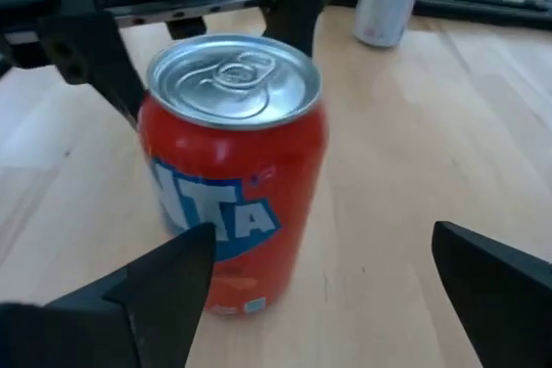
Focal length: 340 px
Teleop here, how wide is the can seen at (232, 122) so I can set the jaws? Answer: About 57 millimeters
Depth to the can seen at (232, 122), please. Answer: About 95 millimeters
